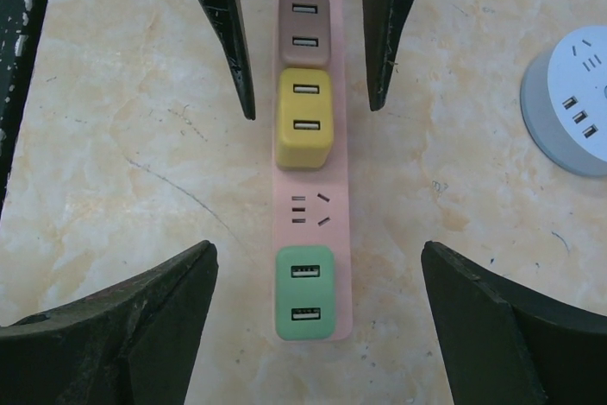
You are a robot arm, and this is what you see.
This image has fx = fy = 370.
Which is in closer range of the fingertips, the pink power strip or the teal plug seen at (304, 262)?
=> the teal plug
